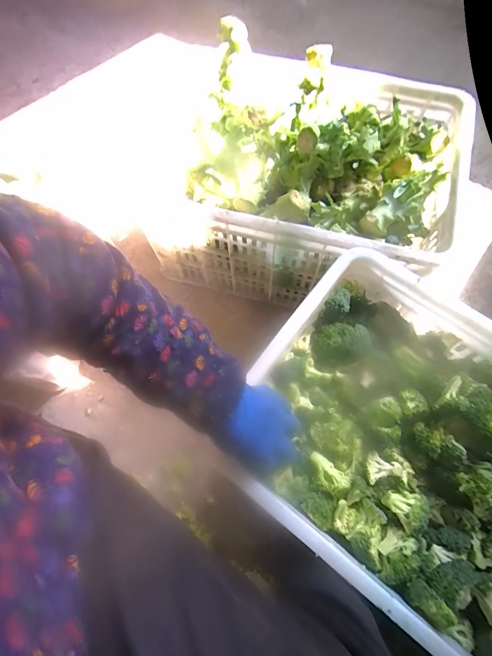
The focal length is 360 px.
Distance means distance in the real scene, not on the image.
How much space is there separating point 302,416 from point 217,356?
0.204 meters

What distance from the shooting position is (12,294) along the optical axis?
0.184 meters

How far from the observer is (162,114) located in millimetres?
1245

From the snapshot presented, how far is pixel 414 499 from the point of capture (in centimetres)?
43.2

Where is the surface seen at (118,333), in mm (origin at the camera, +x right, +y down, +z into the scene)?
(-94, 4, 262)

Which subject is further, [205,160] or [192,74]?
[192,74]

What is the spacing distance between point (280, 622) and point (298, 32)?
54.62 inches

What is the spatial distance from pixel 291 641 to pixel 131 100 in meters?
1.397

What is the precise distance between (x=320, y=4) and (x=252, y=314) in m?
1.004

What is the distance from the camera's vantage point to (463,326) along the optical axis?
47.5 centimetres

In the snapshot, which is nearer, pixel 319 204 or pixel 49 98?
pixel 319 204

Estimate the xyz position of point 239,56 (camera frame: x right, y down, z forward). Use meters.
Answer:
(-0.011, -0.471, 0.618)

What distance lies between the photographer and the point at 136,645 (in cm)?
25.1

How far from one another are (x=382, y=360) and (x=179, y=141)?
4.067ft

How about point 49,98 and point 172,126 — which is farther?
point 172,126

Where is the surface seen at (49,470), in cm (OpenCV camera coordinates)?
(-14.6, 10.5, 26.3)

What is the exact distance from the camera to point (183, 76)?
1165mm

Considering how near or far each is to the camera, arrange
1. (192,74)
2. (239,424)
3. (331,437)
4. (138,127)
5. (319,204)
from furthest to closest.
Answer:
(138,127) > (192,74) > (319,204) > (331,437) > (239,424)

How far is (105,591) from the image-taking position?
0.854 ft

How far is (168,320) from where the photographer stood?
0.952 feet

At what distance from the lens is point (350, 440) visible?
1.543 feet

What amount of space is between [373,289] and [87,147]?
3.880 feet

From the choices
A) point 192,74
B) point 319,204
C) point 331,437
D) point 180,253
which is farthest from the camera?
point 192,74
